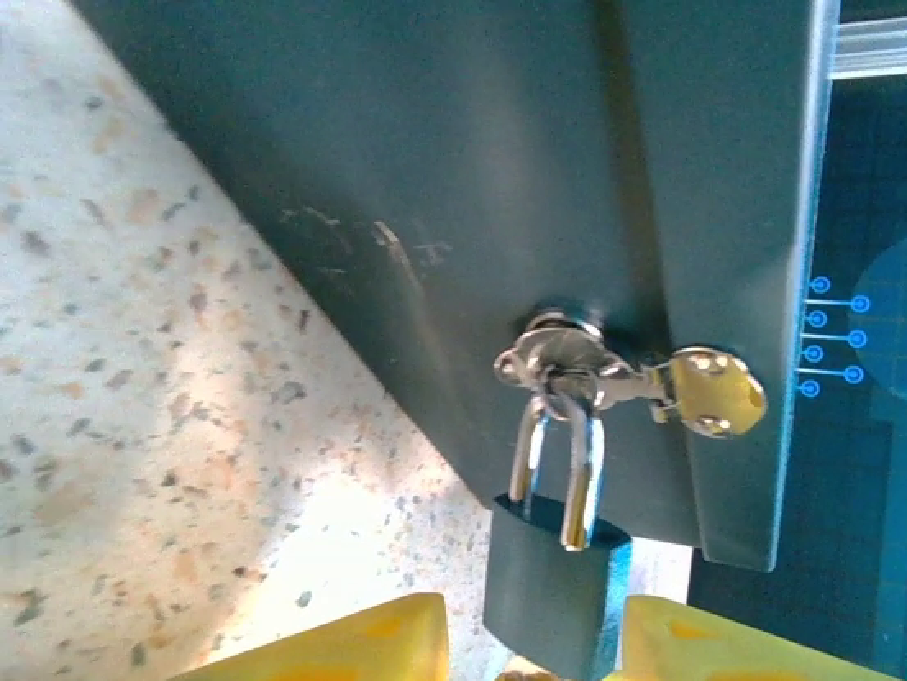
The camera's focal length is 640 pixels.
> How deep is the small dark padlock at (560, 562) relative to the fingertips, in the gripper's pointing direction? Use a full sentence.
The remaining forward travel before the fingers are even with the small dark padlock at (560, 562) is 0.7 centimeters.
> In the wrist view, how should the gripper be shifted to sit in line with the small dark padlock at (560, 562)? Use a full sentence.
The alignment correction needed for the small dark padlock at (560, 562) in the gripper's frame is 0.4 centimeters right and 0.6 centimeters up.
